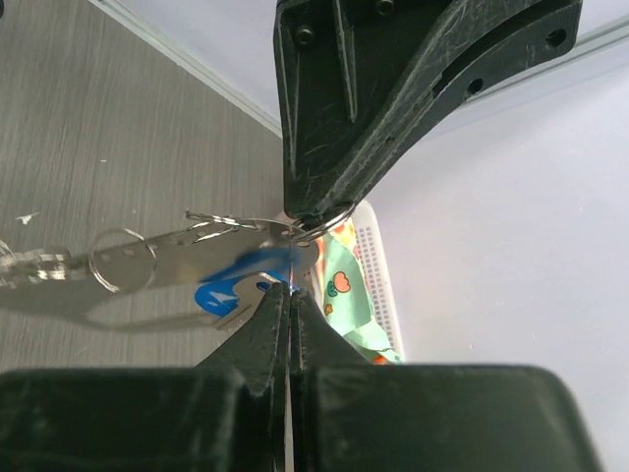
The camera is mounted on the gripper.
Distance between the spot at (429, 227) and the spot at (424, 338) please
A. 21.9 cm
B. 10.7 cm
A. 21.9 cm
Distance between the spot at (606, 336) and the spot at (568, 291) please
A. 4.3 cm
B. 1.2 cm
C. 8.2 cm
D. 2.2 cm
C. 8.2 cm
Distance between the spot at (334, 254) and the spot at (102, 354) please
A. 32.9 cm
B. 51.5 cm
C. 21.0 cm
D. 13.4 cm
A. 32.9 cm
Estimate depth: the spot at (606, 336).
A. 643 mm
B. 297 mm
A. 643 mm
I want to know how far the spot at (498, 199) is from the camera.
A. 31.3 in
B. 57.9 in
A. 31.3 in
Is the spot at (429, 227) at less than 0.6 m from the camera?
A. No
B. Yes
A. No
